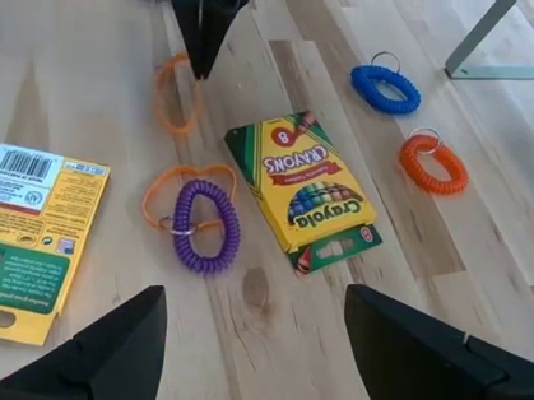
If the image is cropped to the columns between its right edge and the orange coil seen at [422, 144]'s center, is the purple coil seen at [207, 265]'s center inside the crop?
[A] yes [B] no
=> [B]
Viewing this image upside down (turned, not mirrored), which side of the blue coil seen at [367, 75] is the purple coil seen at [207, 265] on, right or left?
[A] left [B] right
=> [B]
